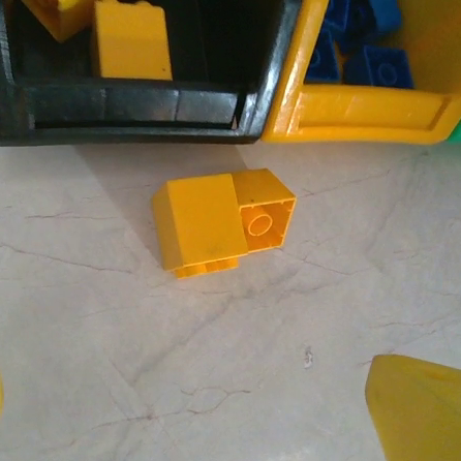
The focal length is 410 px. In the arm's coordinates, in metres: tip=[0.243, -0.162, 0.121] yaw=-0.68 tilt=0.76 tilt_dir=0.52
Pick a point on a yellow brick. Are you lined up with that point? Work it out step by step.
Yellow brick: at (129, 48)
Spot straight below the gripper: (110, 351)
Error right in the picture ≈ -0.003 m
Error up in the picture ≈ 0.131 m
Picture right, in the arm's axes = (cos(yaw), sin(yaw)) = (cos(-0.68), sin(-0.68)) = (0.778, -0.629)
Picture up, in the arm's axes = (-sin(yaw), cos(yaw)) = (0.629, 0.778)
Move = error right × picture right + error up × picture up = -0.003 × (0.778, -0.629) + 0.131 × (0.629, 0.778) = (0.080, 0.104) m
Target = tip + move = (0.243, -0.162) + (0.080, 0.104) = (0.323, -0.058) m
Distance to move = √(0.080² + 0.104²) = 0.131 m
Lined up (within 0.02 m)? 0.131 ≥ 0.02, so no
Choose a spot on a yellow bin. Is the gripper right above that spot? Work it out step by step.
Yellow bin: at (458, 29)
Spot straight below the gripper: (110, 351)
Error right in the picture ≈ 0.167 m
Error up in the picture ≈ 0.162 m
Picture right, in the arm's axes = (cos(yaw), sin(yaw)) = (cos(-0.68), sin(-0.68)) = (0.778, -0.629)
Picture up, in the arm's axes = (-sin(yaw), cos(yaw)) = (0.629, 0.778)
Move = error right × picture right + error up × picture up = 0.167 × (0.778, -0.629) + 0.162 × (0.629, 0.778) = (0.232, 0.021) m
Target = tip + move = (0.243, -0.162) + (0.232, 0.021) = (0.475, -0.141) m
Distance to move = √(0.232² + 0.021²) = 0.233 m
Lined up (within 0.02 m)? 0.233 ≥ 0.02, so no
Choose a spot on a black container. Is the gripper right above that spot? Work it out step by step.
Black container: at (231, 22)
Spot straight below the gripper: (110, 351)
Error right in the picture ≈ 0.045 m
Error up in the picture ≈ 0.154 m
Picture right, in the arm's axes = (cos(yaw), sin(yaw)) = (cos(-0.68), sin(-0.68)) = (0.778, -0.629)
Picture up, in the arm's axes = (-sin(yaw), cos(yaw)) = (0.629, 0.778)
Move = error right × picture right + error up × picture up = 0.045 × (0.778, -0.629) + 0.154 × (0.629, 0.778) = (0.132, 0.092) m
Target = tip + move = (0.243, -0.162) + (0.132, 0.092) = (0.375, -0.070) m
Distance to move = √(0.132² + 0.092²) = 0.161 m
Lined up (within 0.02 m)? 0.161 ≥ 0.02, so no
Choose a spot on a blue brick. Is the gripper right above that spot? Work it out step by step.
Blue brick: at (379, 67)
Spot straight below the gripper: (110, 351)
Error right in the picture ≈ 0.145 m
Error up in the picture ≈ 0.156 m
Picture right, in the arm's axes = (cos(yaw), sin(yaw)) = (cos(-0.68), sin(-0.68)) = (0.778, -0.629)
Picture up, in the arm's axes = (-sin(yaw), cos(yaw)) = (0.629, 0.778)
Move = error right × picture right + error up × picture up = 0.145 × (0.778, -0.629) + 0.156 × (0.629, 0.778) = (0.211, 0.030) m
Target = tip + move = (0.243, -0.162) + (0.211, 0.030) = (0.454, -0.132) m
Distance to move = √(0.211² + 0.030²) = 0.213 m
Lined up (within 0.02 m)? 0.213 ≥ 0.02, so no
